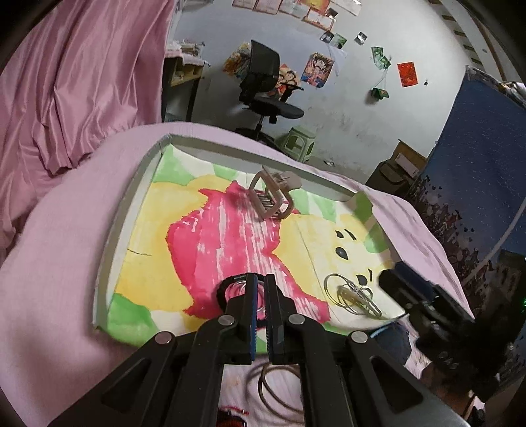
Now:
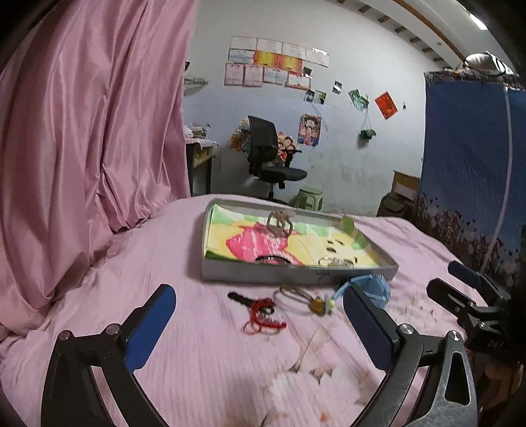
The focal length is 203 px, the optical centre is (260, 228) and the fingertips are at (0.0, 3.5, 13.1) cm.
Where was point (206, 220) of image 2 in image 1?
[142, 179]
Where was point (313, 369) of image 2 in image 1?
out of view
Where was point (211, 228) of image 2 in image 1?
[149, 195]
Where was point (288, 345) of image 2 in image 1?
out of view
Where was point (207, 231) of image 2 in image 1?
[138, 204]
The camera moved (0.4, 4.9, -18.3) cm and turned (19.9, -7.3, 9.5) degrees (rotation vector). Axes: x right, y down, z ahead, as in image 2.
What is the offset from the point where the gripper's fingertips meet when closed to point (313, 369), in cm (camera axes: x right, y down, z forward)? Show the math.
In image 1: out of view, so can't triangulate
Depth by eye ≈ 13.8 cm
Right of the camera ≈ 4.5 cm
Down from the camera ≈ 11.9 cm
From the fingertips = (right, down, depth) - fingertips = (4.5, 11.9, 13.8) - (0.0, 3.5, 13.1) = (4.5, 8.4, 0.7) cm
Would closing now pinch that exact spot? no
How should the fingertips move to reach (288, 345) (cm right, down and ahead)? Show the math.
In image 1: out of view, so can't triangulate
Depth by eye ≈ 16.4 cm
Right of the camera ≈ 2.7 cm
Down from the camera ≈ 10.8 cm
From the fingertips = (right, down, depth) - fingertips = (2.7, 10.8, 16.4) - (0.0, 3.5, 13.1) = (2.7, 7.3, 3.3) cm
Would closing now pinch that exact spot? no
